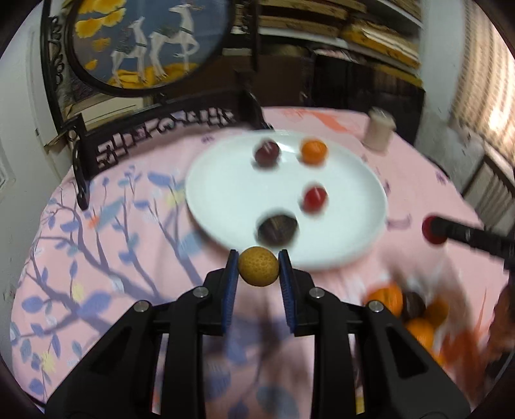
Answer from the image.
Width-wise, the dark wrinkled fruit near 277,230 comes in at 1.4 in.
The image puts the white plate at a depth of 9.9 in.
